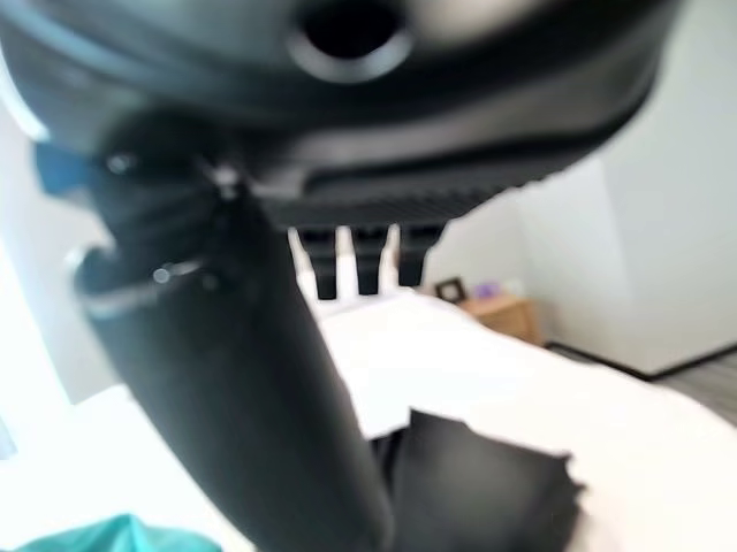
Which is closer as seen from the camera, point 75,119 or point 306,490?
point 75,119

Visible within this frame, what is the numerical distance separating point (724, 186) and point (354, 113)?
1.852 m

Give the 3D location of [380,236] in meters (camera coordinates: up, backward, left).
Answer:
(0.018, -0.122, -0.005)

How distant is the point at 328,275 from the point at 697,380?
1.741m

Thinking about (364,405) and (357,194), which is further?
(364,405)

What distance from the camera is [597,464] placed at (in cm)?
29.1

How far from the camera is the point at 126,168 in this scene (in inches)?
2.03

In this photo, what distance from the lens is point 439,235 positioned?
5.01 inches

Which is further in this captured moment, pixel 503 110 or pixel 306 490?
pixel 306 490

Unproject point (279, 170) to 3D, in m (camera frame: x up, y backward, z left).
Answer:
(0.018, -0.053, 0.013)

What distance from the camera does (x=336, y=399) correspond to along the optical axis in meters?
0.071

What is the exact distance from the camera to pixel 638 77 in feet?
0.154

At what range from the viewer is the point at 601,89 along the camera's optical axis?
1.80 inches

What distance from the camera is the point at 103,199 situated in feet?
0.168

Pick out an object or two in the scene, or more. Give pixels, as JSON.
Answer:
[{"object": "black garment", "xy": [484, 484]}]

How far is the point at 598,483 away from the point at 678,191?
150.7cm

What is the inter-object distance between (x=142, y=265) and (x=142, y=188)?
12 millimetres

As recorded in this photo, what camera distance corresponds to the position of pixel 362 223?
85 millimetres
